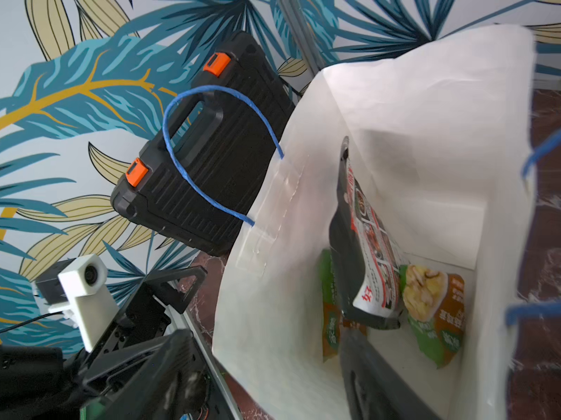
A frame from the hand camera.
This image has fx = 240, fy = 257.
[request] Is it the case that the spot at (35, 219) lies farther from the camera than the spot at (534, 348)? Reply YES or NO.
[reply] YES
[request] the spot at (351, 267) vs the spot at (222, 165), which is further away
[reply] The spot at (222, 165)
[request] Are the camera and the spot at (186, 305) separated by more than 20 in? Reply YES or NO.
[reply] NO
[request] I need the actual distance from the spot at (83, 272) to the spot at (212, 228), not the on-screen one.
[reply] Around 11.8 in
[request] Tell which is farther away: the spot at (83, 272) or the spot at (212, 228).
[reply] The spot at (212, 228)
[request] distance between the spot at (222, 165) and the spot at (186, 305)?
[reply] Around 9.9 in
